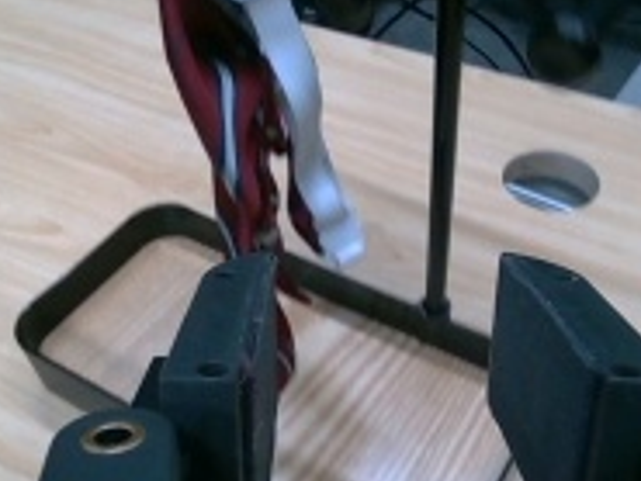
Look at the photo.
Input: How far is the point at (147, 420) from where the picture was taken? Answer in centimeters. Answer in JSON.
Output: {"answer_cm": 7.1}
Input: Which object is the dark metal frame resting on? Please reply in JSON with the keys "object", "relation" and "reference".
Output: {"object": "dark metal frame", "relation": "on", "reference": "wooden table"}
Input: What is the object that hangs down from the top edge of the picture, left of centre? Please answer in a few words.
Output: Dark red and pale strips of fabric
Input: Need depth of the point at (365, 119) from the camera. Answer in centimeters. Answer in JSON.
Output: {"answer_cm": 44.5}
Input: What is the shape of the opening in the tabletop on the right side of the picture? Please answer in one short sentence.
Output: The opening in the tabletop is round.
